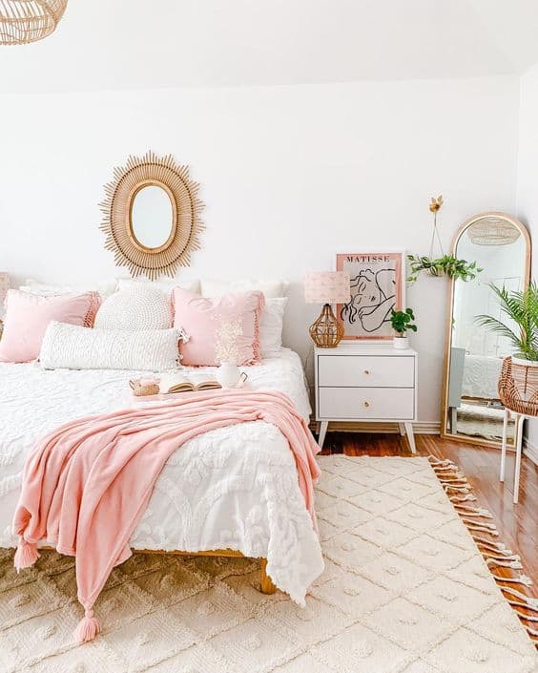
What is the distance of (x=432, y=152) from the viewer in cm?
359

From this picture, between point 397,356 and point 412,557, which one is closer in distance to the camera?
point 412,557

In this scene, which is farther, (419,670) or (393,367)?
(393,367)

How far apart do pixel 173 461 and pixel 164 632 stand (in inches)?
21.3

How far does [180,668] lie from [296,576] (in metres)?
0.42

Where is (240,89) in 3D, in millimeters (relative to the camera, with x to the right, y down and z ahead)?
(-199, -1745, 3689)

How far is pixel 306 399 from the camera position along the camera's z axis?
320cm

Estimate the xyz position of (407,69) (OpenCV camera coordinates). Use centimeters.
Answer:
(92, -178, 347)

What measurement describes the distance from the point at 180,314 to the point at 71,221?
1385mm

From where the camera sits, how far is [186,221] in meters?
3.81

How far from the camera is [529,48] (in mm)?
3148

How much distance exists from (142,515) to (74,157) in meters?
3.08

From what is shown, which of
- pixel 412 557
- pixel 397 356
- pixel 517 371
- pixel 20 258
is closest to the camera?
pixel 412 557

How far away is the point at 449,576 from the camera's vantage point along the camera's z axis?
1.98 m

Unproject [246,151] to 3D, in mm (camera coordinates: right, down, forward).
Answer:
(-160, -1320, 3727)

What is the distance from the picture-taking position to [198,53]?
344cm

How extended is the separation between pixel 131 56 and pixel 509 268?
2.88m

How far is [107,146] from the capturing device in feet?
12.6

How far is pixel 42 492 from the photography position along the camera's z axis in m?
1.69

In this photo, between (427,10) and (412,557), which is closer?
(412,557)

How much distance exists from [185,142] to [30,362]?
1.87m

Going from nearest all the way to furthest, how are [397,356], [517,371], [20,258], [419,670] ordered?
[419,670] → [517,371] → [397,356] → [20,258]

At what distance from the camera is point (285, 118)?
3.68 meters
